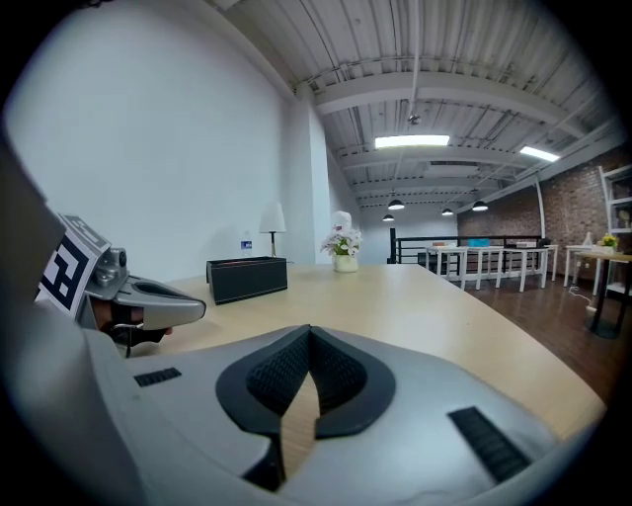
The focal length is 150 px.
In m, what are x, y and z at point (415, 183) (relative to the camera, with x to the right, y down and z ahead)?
(2.956, -1.963, 3.618)

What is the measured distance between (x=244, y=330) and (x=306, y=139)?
63.54 inches

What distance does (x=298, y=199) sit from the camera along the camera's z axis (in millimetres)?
1332

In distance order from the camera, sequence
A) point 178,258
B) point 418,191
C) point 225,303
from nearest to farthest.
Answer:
1. point 225,303
2. point 178,258
3. point 418,191

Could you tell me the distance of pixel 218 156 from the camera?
2.324 feet

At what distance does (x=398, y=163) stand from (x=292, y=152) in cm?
275.3

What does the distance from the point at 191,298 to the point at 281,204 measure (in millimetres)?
1228

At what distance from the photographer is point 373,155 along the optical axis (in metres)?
2.776

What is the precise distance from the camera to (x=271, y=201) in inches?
45.14

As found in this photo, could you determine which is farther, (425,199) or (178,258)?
(425,199)

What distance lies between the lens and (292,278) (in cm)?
58.3

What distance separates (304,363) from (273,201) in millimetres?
1229

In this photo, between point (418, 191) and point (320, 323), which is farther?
point (418, 191)

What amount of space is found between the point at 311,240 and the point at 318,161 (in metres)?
0.855

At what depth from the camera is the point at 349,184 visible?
158.79 inches

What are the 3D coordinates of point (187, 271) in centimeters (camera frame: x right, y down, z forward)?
(-61.2, 9.9, 59.1)

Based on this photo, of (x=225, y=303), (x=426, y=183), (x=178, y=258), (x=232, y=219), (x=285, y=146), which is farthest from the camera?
(x=426, y=183)

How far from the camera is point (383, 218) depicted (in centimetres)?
429.6

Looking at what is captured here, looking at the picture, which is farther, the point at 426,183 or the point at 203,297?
the point at 426,183

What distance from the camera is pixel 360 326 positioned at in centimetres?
21.1

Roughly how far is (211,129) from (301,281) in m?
1.003

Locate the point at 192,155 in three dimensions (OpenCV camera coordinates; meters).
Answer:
(-0.632, -0.496, 0.566)

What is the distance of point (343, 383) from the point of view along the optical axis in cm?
6.8
